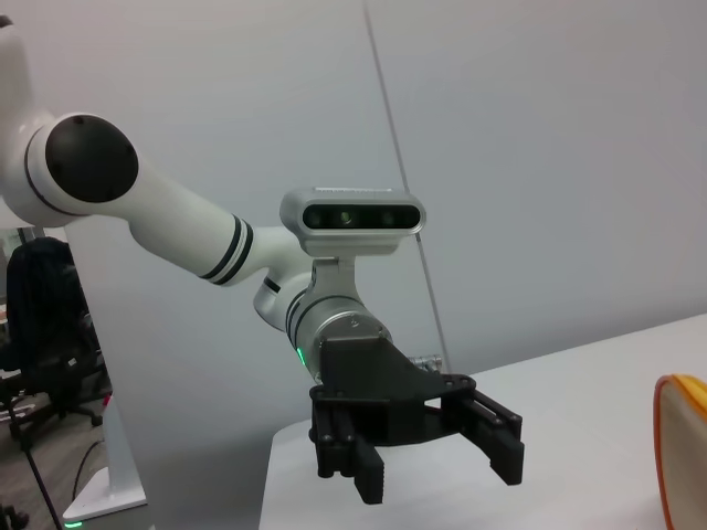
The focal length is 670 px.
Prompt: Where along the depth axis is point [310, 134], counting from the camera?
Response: About 81.6 centimeters from the camera.

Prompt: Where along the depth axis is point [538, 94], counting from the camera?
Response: About 84.8 centimeters from the camera.

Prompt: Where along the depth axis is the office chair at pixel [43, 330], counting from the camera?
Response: About 349.2 centimeters from the camera.

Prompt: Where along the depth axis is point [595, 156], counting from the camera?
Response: About 86.6 centimeters from the camera.

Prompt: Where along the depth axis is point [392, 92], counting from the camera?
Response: About 82.3 centimeters from the camera.

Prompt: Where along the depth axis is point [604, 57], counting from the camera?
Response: About 85.3 centimeters from the camera.

